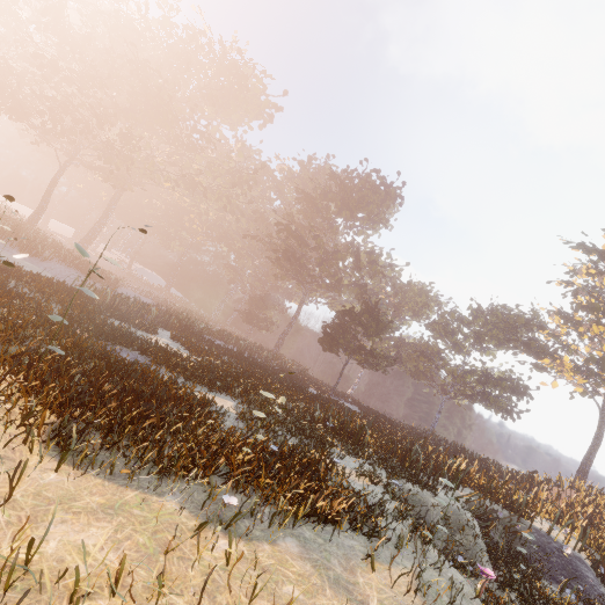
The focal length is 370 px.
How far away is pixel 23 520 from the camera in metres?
3.29

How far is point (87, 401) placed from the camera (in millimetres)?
5490

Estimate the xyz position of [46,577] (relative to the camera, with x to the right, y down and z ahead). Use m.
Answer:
(-1.89, 2.04, 2.89)

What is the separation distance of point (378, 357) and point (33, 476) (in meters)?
30.2

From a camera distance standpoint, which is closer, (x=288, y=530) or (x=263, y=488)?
(x=288, y=530)

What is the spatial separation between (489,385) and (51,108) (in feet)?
167

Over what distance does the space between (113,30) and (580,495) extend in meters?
55.5

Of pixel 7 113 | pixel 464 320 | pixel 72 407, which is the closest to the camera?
pixel 72 407

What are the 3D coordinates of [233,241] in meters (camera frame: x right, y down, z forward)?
(-12.97, -11.69, 70.96)

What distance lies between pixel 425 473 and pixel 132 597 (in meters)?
13.2

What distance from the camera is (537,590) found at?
10246 mm

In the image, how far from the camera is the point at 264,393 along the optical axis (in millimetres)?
6007

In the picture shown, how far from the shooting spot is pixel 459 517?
10732mm

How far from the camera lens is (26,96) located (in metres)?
35.9

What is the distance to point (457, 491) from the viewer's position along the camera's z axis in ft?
44.4

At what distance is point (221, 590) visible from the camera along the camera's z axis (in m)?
3.41

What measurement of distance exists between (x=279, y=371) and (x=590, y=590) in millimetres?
19264

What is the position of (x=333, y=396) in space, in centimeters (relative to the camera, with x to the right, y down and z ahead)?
(269, 801, 3174)

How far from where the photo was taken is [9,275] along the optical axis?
13.9 m

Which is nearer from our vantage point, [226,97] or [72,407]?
[72,407]

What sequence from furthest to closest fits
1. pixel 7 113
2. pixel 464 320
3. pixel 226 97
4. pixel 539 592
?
pixel 226 97, pixel 464 320, pixel 7 113, pixel 539 592

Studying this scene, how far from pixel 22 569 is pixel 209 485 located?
2.49m
